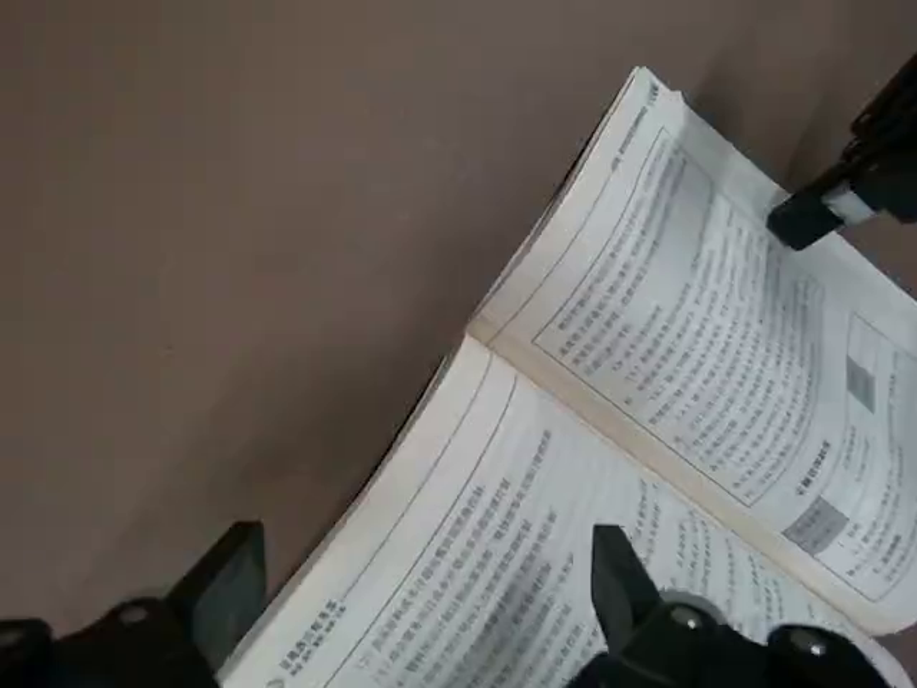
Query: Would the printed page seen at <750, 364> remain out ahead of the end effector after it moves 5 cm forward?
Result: Yes.
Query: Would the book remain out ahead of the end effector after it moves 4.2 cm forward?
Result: Yes.
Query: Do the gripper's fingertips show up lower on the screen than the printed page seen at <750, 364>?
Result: Yes.
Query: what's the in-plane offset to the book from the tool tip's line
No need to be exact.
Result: 9 cm to the right / 3 cm up.
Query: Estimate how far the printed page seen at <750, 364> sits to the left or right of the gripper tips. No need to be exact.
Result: 13 cm to the right.
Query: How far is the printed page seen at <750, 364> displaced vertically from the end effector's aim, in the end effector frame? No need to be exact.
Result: 4 cm up.
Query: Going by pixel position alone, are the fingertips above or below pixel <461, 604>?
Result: Above.
